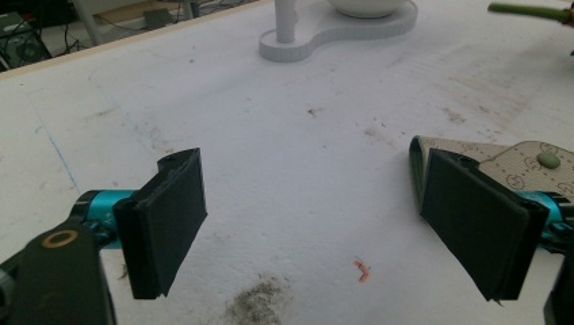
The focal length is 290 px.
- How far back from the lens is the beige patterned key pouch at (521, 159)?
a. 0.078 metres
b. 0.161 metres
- b
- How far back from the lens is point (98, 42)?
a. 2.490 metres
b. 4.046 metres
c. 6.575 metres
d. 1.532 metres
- d
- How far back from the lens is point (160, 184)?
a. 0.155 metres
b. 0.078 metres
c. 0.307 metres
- b
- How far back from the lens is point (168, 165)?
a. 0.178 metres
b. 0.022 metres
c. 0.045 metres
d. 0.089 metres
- d
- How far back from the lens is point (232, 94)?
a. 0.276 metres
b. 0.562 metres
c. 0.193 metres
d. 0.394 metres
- a
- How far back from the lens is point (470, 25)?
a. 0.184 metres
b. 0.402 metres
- b
